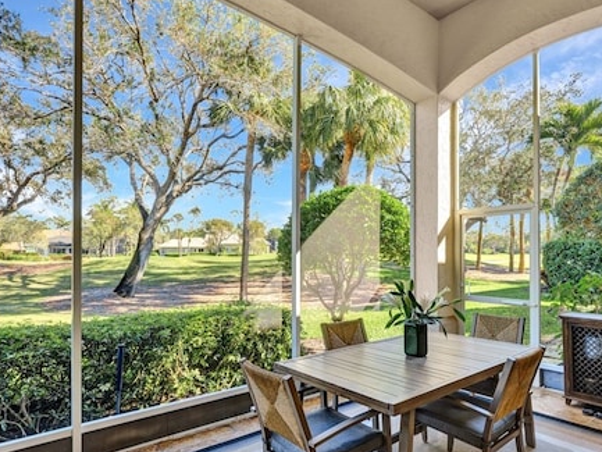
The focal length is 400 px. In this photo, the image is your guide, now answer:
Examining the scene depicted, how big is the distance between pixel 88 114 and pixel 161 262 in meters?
1.19

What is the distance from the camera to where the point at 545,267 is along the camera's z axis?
4149 millimetres

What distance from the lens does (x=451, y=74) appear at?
4657 millimetres

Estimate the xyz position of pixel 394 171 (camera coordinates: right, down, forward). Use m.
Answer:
(1.13, -0.64, 4.85)

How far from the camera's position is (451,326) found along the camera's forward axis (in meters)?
4.98

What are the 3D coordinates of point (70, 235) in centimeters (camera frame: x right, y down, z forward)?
(-159, 8, 284)

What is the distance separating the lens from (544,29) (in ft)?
12.8

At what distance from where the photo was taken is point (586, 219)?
155 inches

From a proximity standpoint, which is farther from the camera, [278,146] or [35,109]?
[278,146]

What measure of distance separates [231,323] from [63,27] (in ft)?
8.32

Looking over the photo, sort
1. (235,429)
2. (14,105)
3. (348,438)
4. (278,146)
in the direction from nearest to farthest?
(348,438) → (14,105) → (235,429) → (278,146)

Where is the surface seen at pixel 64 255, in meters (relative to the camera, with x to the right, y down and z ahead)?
(-1.63, 0.21, 2.83)

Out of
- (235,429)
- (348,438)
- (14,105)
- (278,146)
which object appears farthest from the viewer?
(278,146)

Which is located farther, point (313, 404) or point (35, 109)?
point (313, 404)

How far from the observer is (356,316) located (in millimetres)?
4423

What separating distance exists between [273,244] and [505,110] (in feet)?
10.3

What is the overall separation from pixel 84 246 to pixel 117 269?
0.95ft

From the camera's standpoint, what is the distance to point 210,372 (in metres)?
3.40

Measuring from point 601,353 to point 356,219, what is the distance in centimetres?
261

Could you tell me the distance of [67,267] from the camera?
9.32 ft

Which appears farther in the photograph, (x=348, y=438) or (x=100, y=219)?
(x=100, y=219)

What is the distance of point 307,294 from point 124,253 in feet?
5.71

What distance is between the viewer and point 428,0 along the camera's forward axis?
179 inches
